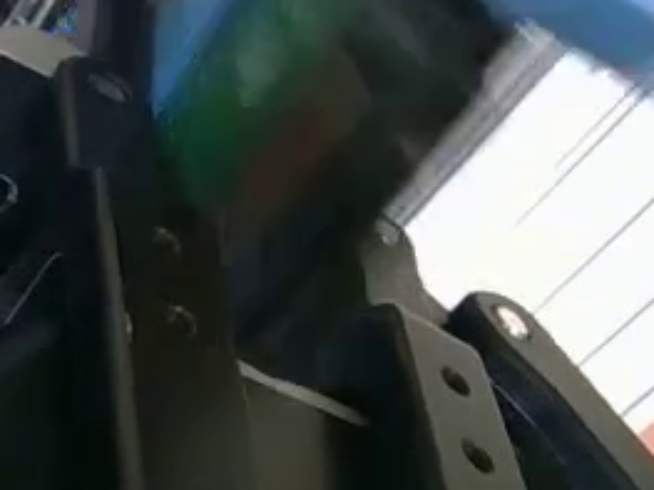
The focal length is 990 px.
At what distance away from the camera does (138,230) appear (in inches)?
3.68

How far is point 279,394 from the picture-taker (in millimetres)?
99

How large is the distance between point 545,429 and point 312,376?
0.027m

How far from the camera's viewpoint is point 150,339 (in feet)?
0.269

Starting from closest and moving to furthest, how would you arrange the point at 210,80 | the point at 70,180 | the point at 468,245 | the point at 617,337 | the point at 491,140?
the point at 70,180, the point at 210,80, the point at 491,140, the point at 468,245, the point at 617,337

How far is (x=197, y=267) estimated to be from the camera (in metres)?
0.094

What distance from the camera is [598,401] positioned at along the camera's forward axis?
4.77 inches

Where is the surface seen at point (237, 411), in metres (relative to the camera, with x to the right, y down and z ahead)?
(-0.007, 0.013, 0.082)

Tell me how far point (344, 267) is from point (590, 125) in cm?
30.7

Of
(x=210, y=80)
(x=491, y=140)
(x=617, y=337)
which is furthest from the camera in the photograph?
(x=617, y=337)

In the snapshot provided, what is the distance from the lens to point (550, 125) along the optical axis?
1.323 ft

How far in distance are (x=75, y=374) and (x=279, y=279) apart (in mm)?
41

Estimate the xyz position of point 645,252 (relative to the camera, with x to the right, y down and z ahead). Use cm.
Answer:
(13.1, 0.1, 44.5)

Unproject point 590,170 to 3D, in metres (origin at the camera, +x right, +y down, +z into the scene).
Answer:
(0.104, -0.031, 0.417)

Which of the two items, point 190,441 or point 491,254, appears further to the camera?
point 491,254

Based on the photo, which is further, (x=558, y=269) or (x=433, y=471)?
(x=558, y=269)

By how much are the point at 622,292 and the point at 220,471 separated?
40.6cm

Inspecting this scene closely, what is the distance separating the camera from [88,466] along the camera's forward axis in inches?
2.92

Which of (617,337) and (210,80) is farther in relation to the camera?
(617,337)

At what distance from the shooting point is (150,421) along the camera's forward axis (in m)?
0.075

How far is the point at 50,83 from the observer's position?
0.368 feet

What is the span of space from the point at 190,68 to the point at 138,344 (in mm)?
51

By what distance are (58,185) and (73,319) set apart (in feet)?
0.062
